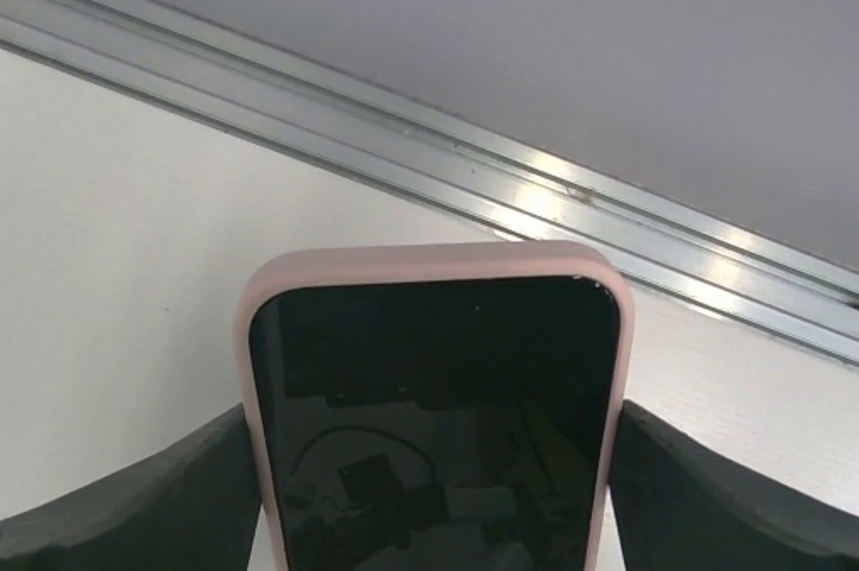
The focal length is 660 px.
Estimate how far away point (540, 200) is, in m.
0.298
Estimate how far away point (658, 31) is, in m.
0.221
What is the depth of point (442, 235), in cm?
27.9
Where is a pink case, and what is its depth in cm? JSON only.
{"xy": [492, 261], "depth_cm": 11.8}
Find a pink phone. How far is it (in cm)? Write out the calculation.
Location: (432, 389)
Edge pixels: (263, 491), (603, 485)
Apparent span = √((603 − 263)² + (491 − 485)²) = 340 px
Physical span ≈ 7.3 cm
Distance from the camera = focal length × physical span ÷ apparent span = 660 × 7.3 ÷ 340 = 14.2 cm
